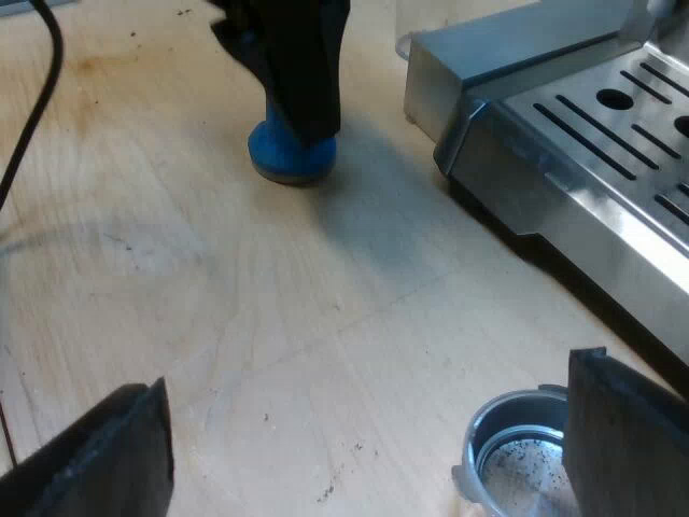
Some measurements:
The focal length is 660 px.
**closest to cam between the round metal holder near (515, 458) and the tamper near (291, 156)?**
the round metal holder

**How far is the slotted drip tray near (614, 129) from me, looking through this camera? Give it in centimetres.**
32.5 centimetres

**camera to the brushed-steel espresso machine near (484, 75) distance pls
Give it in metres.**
0.366 metres

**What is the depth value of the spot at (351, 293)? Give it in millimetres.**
322 millimetres

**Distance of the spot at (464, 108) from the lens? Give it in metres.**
0.343 metres

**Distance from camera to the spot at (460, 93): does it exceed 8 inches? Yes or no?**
yes

